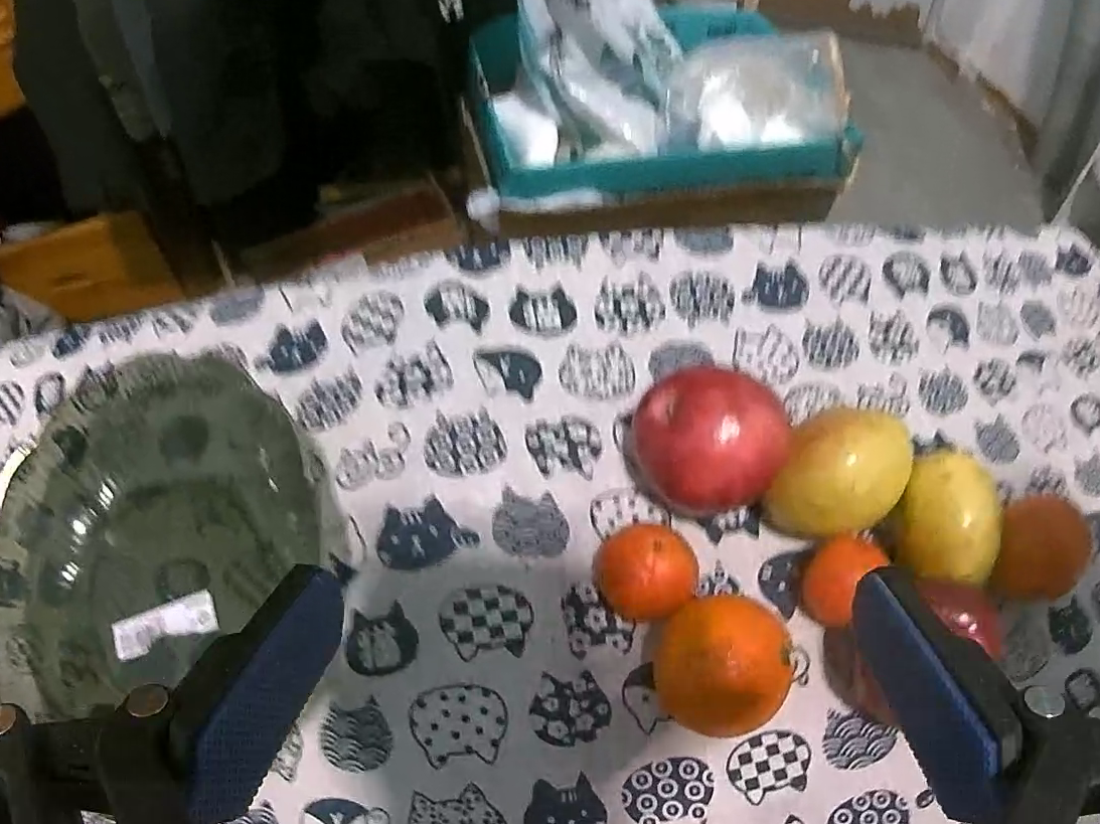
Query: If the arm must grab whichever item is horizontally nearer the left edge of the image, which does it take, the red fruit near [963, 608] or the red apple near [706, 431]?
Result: the red apple
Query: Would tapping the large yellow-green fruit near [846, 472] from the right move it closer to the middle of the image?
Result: yes
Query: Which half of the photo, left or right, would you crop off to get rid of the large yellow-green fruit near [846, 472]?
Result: right
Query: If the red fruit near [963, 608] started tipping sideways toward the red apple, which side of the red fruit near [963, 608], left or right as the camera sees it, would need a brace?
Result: left
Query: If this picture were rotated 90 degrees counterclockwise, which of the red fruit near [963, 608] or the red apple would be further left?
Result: the red apple
